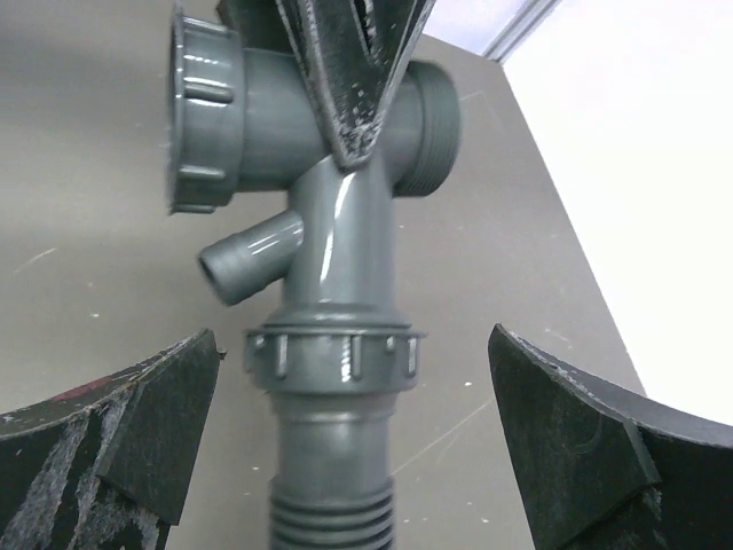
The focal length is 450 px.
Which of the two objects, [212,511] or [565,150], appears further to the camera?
[565,150]

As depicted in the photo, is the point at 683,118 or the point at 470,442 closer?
the point at 470,442

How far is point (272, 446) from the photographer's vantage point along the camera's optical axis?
1.001 feet

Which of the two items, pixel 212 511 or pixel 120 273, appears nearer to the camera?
pixel 212 511

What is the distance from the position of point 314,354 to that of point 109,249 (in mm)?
235

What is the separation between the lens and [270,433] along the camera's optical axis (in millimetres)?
308

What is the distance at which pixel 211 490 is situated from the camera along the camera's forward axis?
0.275 metres

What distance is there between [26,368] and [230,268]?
0.191 m

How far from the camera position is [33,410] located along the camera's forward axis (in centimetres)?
8.2

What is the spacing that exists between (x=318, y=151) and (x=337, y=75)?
25 millimetres

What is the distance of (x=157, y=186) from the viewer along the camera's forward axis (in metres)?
0.344

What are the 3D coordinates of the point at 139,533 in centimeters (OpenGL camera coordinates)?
(-4.9, -5.5, -9.6)

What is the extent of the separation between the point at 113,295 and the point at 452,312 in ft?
0.980

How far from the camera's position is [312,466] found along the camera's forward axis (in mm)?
143

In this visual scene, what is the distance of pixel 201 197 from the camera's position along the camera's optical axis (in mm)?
149

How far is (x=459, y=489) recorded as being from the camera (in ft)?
1.203

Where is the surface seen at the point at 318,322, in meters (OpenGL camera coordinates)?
(-0.015, -0.014, -0.142)

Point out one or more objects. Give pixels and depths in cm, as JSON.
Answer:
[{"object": "ridged collar", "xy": [335, 355], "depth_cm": 13.9}, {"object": "ribbed hose", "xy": [332, 516], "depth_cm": 13.8}]
